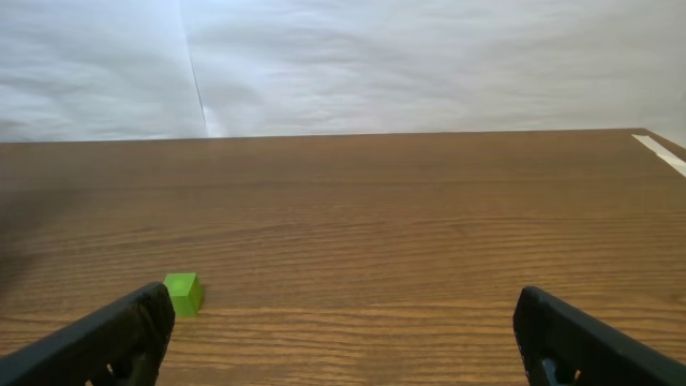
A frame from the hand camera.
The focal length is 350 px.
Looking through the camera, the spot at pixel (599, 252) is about 0.364 metres away.
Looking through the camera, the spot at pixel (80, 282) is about 0.341 metres away.
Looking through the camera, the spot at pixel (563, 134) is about 0.625 metres away.
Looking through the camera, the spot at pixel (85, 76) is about 0.576 metres away.
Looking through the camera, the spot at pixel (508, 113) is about 0.625 metres away.
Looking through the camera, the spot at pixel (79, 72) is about 0.572 metres away.
